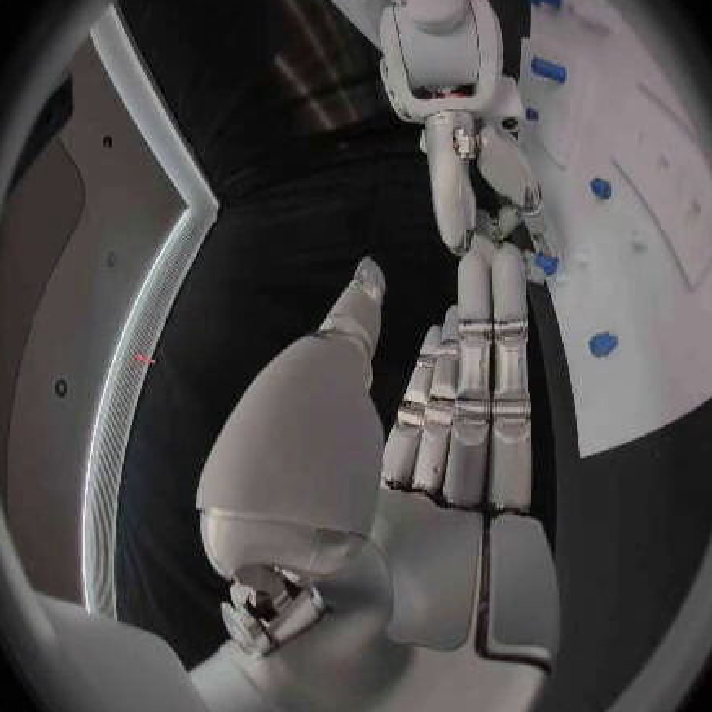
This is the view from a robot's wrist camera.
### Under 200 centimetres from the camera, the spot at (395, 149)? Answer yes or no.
yes

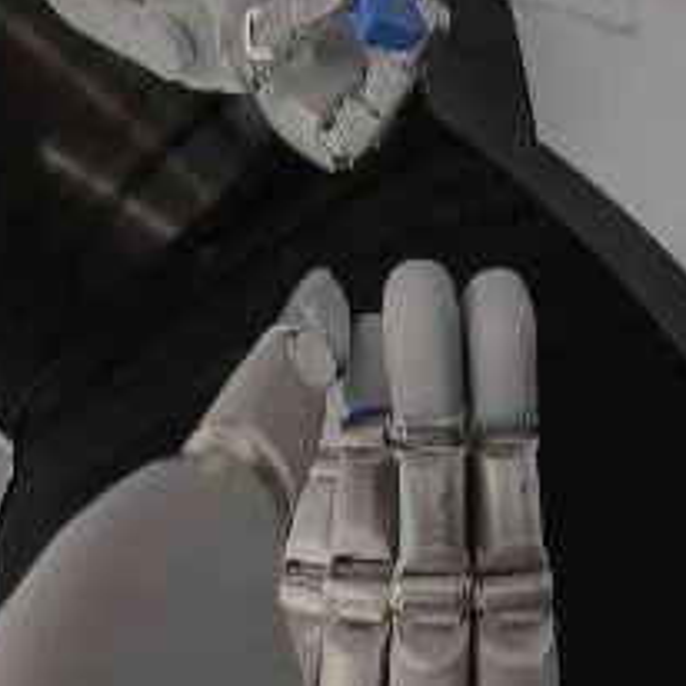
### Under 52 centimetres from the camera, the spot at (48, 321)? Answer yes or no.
no

